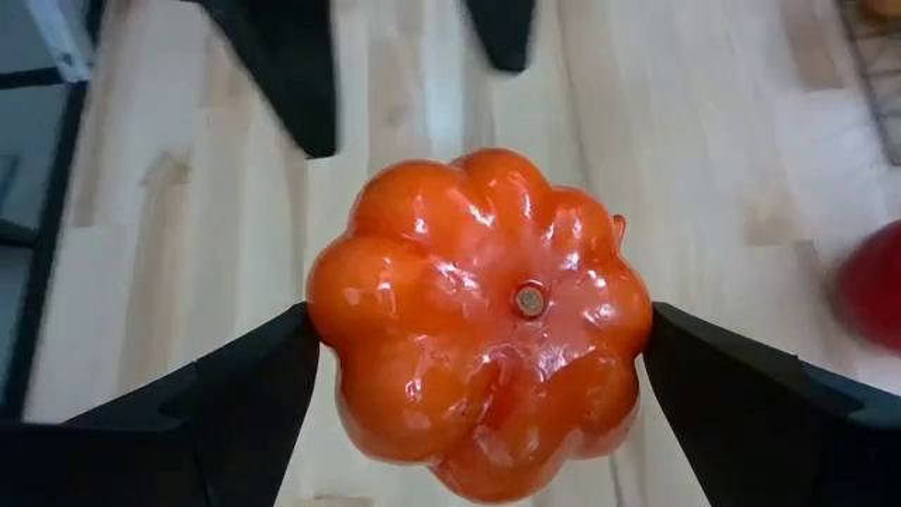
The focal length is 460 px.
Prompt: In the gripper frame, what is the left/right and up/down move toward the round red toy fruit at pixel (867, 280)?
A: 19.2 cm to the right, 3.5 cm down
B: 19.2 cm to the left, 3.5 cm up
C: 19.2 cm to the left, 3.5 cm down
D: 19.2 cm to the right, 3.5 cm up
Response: A

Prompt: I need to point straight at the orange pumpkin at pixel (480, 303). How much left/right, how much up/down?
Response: 0.4 cm to the left, 1.4 cm up

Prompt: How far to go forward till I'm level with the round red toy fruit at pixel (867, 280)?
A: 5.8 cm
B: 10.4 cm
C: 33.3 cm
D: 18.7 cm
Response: B

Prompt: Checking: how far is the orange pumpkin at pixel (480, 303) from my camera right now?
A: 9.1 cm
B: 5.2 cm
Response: A

